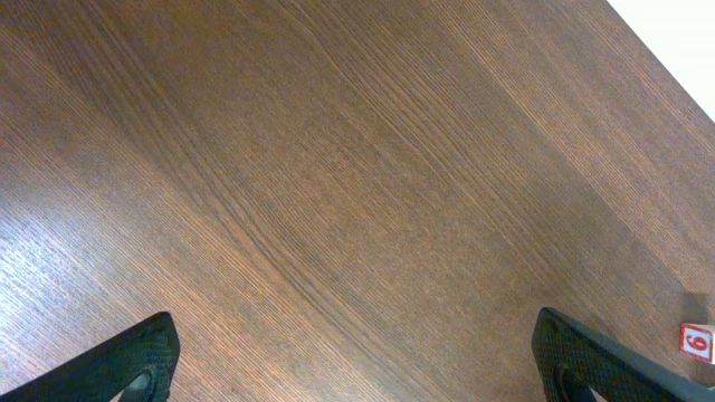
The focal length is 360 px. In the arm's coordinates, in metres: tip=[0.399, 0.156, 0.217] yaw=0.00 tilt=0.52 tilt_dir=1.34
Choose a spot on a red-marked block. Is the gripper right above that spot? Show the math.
Red-marked block: pixel (696, 334)
Where the gripper would land: (324, 252)
Gap right in the image ~ 0.359 m
Gap up in the image ~ -0.078 m
Image right, in the arm's axes = (cos(yaw), sin(yaw)) = (cos(0.00), sin(0.00)) = (1.000, 0.000)
Image up, in the arm's axes = (-sin(yaw), cos(yaw)) = (0.000, 1.000)
Move = gap right * image right + gap up * image up = 0.359 * (1.000, 0.000) + (-0.078) * (0.000, 1.000) = (0.359, -0.078) m
Target = tip + move = (0.399, 0.156) + (0.359, -0.078) = (0.758, 0.078) m
Distance to move = sqrt(0.359**2 + (-0.078)**2) = 0.367 m
Lined up (within 0.02 m)? 0.367 >= 0.02, so no
